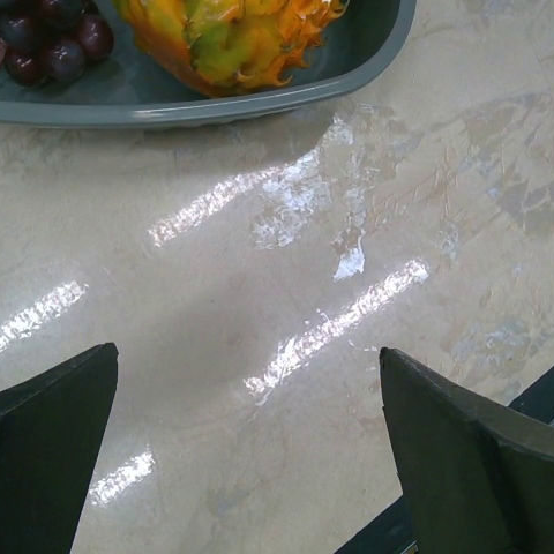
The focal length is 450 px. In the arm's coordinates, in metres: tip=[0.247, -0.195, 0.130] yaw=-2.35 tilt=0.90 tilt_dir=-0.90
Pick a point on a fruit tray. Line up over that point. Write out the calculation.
Fruit tray: at (127, 91)
Spot straight below the gripper: (224, 332)
Gap right in the picture ≈ -0.057 m
Gap up in the picture ≈ 0.135 m
Picture right, in the arm's axes = (cos(yaw), sin(yaw)) = (cos(-2.35), sin(-2.35)) = (-0.703, -0.711)
Picture up, in the arm's axes = (-sin(yaw), cos(yaw)) = (0.711, -0.703)
Move = gap right × picture right + gap up × picture up = -0.057 × (-0.703, -0.711) + 0.135 × (0.711, -0.703) = (0.136, -0.054) m
Goal = tip + move = (0.247, -0.195) + (0.136, -0.054) = (0.383, -0.249) m
Length of the move = √(0.136² + (-0.054)²) = 0.146 m
Already lined up (within 0.02 m)? 0.146 ≥ 0.02, so no
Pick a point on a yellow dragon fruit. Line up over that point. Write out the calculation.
Yellow dragon fruit: at (224, 46)
Spot straight below the gripper: (224, 332)
Gap right in the picture ≈ -0.007 m
Gap up in the picture ≈ 0.122 m
Picture right, in the arm's axes = (cos(yaw), sin(yaw)) = (cos(-2.35), sin(-2.35)) = (-0.703, -0.711)
Picture up, in the arm's axes = (-sin(yaw), cos(yaw)) = (0.711, -0.703)
Move = gap right × picture right + gap up × picture up = -0.007 × (-0.703, -0.711) + 0.122 × (0.711, -0.703) = (0.092, -0.081) m
Goal = tip + move = (0.247, -0.195) + (0.092, -0.081) = (0.339, -0.276) m
Length of the move = √(0.092² + (-0.081)²) = 0.123 m
Already lined up (within 0.02 m)? 0.123 ≥ 0.02, so no
